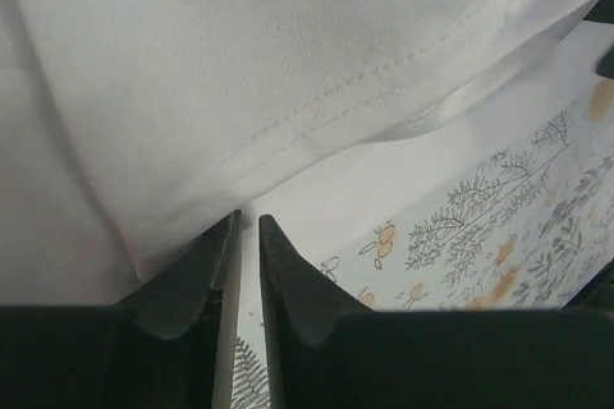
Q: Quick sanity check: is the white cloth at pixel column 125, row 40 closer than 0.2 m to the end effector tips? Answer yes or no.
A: yes
